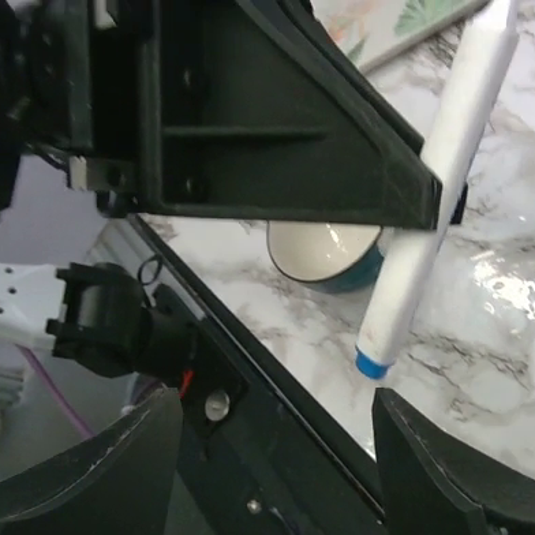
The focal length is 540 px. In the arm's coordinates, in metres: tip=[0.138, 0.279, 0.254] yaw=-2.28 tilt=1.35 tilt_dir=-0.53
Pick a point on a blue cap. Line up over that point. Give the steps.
Blue cap: at (367, 367)
Going straight down, the gripper lands at: (530, 488)
Offset right in the image ≈ 0.022 m, after correcting for the viewing angle (in raw pixels, the point is left of the landing spot)
Offset up in the image ≈ 0.010 m
Image right, in the arm's axes = (cos(yaw), sin(yaw)) = (cos(-2.28), sin(-2.28)) = (-0.651, -0.759)
Image up, in the arm's axes = (-sin(yaw), cos(yaw)) = (0.759, -0.651)
Move = offset right × image right + offset up × image up = 0.022 × (-0.651, -0.759) + 0.010 × (0.759, -0.651) = (-0.007, -0.023) m
Target = tip + move = (0.138, 0.279) + (-0.007, -0.023) = (0.131, 0.256) m
Length of the move = √((-0.007)² + (-0.023)²) = 0.024 m
Lined up before the move (within 0.02 m)? 0.024 ≥ 0.02, so no
